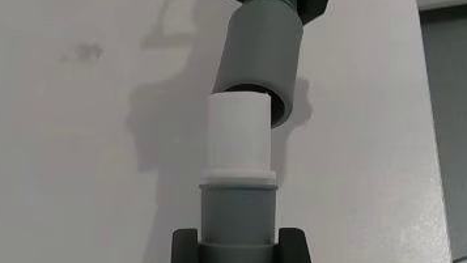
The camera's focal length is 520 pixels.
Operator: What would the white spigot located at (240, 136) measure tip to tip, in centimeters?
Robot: 3.1 cm.
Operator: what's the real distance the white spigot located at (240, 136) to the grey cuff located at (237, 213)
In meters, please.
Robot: 0.026 m.
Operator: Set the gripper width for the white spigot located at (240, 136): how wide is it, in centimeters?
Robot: 2.1 cm.
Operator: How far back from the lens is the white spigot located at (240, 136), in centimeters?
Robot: 17.2 cm.
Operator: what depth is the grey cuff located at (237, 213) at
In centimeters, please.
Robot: 16.9 cm.
